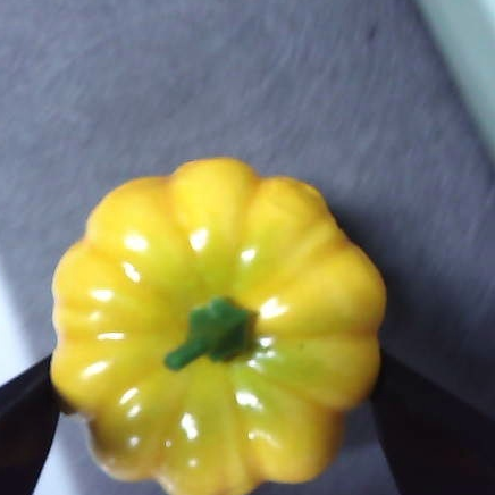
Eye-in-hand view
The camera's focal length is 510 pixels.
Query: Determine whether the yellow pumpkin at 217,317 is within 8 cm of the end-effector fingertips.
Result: yes
